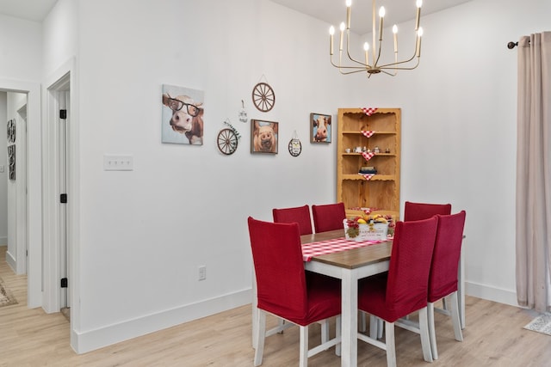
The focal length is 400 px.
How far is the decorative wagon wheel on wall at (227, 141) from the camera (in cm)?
348.6
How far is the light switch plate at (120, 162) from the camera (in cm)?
283.8
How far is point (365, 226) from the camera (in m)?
2.766
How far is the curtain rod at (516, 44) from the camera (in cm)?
351.0
